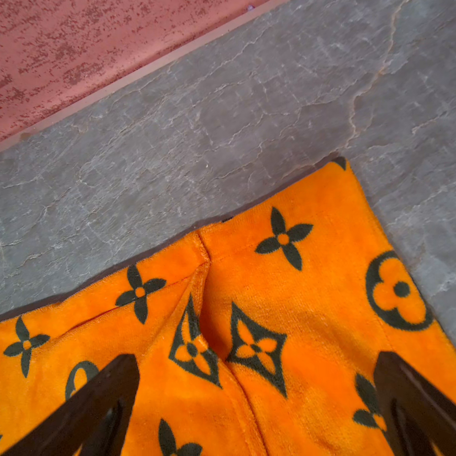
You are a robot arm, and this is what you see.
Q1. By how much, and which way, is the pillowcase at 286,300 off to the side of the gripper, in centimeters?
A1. Just about 2.9 cm right.

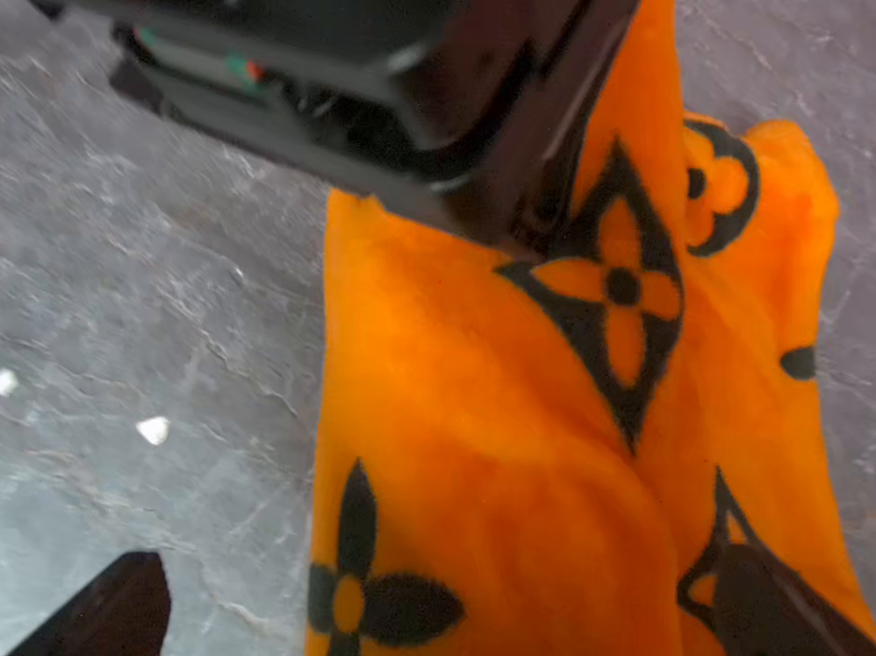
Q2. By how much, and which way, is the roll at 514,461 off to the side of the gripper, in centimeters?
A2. Just about 1.7 cm right.

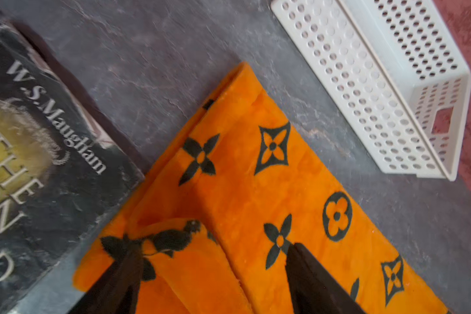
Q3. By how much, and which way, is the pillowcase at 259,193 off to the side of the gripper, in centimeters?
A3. Just about 4.9 cm right.

